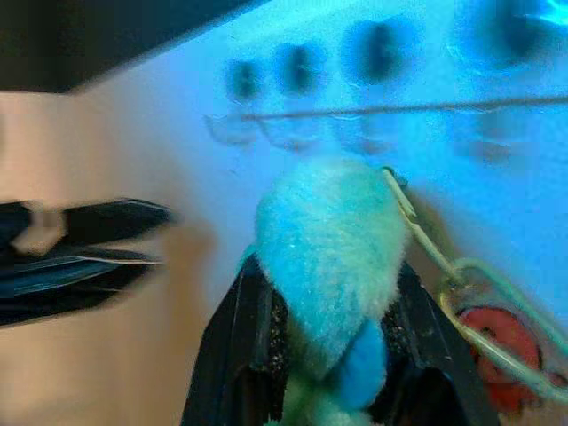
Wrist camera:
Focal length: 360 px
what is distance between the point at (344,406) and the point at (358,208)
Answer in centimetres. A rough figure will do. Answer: The distance is about 4 centimetres.
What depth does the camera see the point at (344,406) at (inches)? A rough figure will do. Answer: Estimated at 3 inches.
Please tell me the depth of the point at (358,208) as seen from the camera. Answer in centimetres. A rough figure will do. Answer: It's 8 centimetres away.
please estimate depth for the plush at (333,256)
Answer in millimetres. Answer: Its depth is about 73 millimetres.
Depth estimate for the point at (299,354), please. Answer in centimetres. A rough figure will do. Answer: The camera is 8 centimetres from the point at (299,354).
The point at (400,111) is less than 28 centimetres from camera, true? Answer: yes
